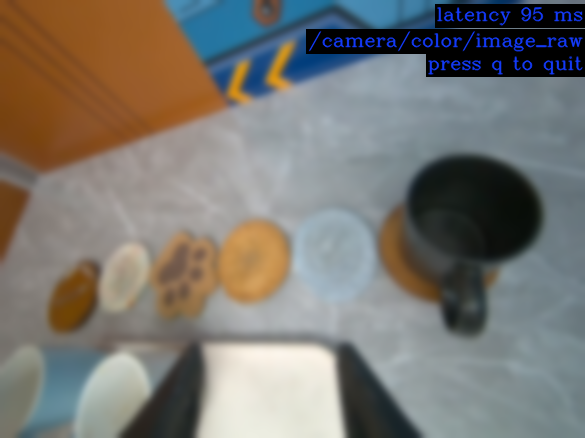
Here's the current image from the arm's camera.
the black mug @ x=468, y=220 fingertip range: 10.1 inches.
